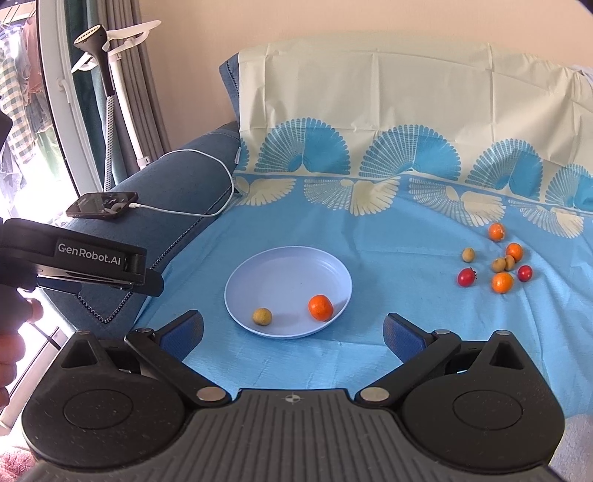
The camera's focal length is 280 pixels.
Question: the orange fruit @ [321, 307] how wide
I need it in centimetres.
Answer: Something like 3.2 centimetres.

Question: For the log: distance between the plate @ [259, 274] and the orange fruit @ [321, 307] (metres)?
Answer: ~0.138 metres

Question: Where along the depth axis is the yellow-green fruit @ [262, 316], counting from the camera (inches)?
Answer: About 14.7 inches.

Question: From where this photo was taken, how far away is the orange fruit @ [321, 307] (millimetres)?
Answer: 365 millimetres from the camera.

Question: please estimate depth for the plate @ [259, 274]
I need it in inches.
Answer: Its depth is about 18.1 inches.

